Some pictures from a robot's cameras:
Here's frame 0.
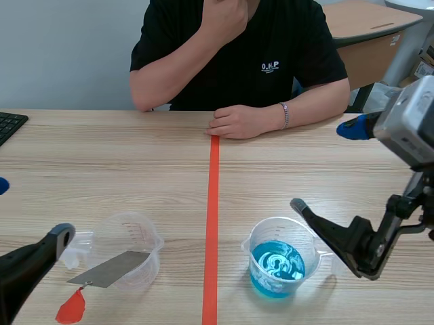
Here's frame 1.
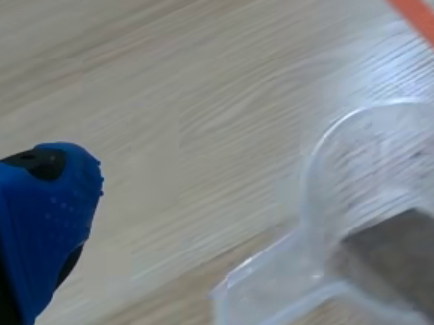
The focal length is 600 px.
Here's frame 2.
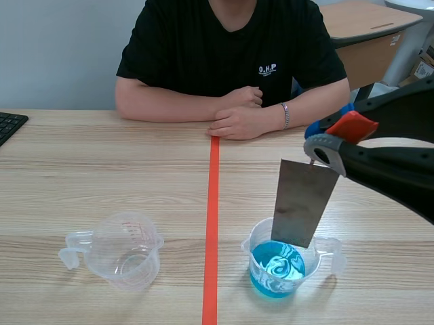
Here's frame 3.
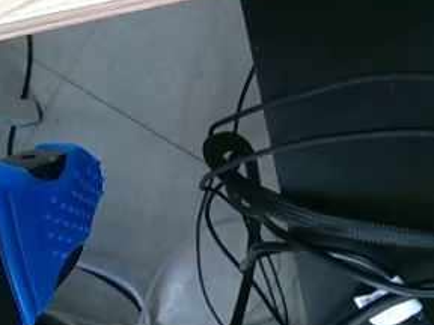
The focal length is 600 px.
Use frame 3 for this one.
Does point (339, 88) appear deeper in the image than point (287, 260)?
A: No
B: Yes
A
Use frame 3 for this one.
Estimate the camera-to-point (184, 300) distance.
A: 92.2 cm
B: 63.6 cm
A
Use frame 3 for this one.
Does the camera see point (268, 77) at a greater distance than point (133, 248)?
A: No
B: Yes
A
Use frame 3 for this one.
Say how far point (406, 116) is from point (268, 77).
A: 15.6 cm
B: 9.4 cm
B
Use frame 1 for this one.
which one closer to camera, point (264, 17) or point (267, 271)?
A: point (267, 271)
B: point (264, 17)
A
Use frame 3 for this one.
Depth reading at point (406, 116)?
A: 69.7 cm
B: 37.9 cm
B
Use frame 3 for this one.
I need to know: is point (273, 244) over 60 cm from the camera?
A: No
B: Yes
A
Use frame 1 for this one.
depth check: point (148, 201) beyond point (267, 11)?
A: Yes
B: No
B
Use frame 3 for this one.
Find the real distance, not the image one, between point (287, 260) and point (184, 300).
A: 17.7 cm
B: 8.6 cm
A
